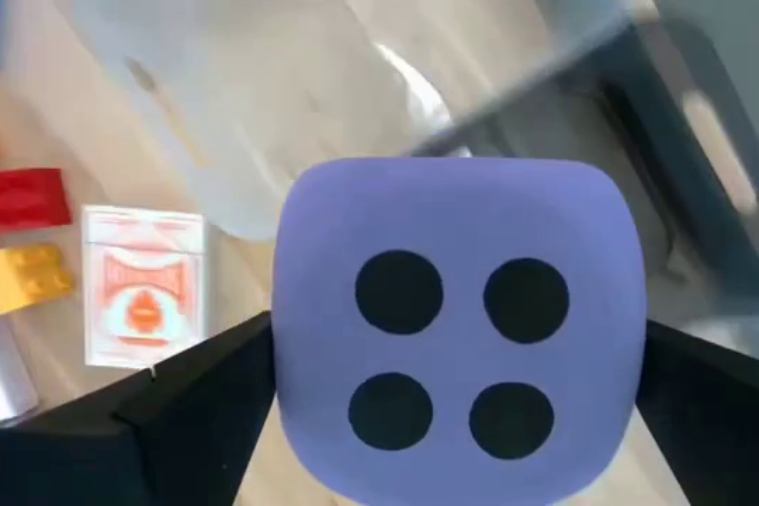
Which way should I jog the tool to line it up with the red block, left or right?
left
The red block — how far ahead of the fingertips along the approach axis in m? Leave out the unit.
0.144
